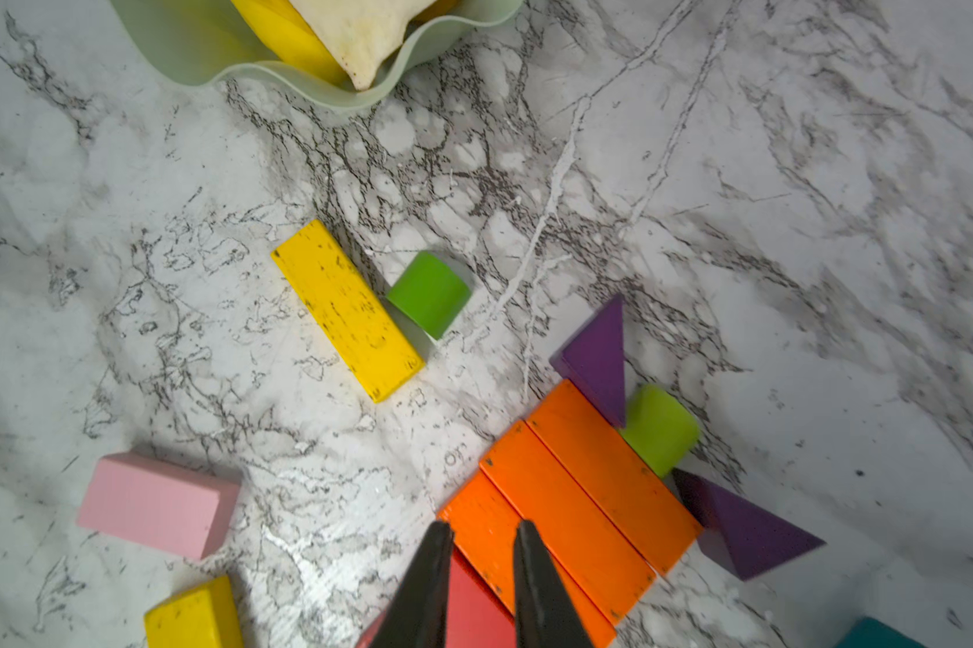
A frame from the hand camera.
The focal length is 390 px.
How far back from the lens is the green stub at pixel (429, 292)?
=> ~19.3 cm
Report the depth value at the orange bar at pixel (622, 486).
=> ~18.3 cm
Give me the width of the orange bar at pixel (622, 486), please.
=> ~2.9 cm
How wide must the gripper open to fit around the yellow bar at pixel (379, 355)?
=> ~2.9 cm
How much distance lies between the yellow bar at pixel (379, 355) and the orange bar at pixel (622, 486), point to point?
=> ~12.9 cm
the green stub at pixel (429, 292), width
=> ~3.3 cm
